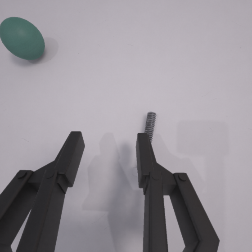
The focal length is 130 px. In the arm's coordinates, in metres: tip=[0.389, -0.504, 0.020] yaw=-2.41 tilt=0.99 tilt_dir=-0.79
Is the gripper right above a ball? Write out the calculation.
Ball: at (22, 38)
Going straight down, the gripper lands at: (115, 145)
Error right in the image ≈ -0.101 m
Error up in the image ≈ 0.109 m
Image right, in the arm's axes = (cos(yaw), sin(yaw)) = (cos(-2.41), sin(-2.41)) = (-0.744, -0.668)
Image up, in the arm's axes = (-sin(yaw), cos(yaw)) = (0.668, -0.744)
Move = error right × image right + error up × image up = -0.101 × (-0.744, -0.668) + 0.109 × (0.668, -0.744) = (0.148, -0.014) m
New position = tip + move = (0.389, -0.504) + (0.148, -0.014) = (0.537, -0.518) m
Distance to move = √(0.148² + (-0.014)²) = 0.149 m
Lined up (within 0.02 m)? 0.149 ≥ 0.02, so no
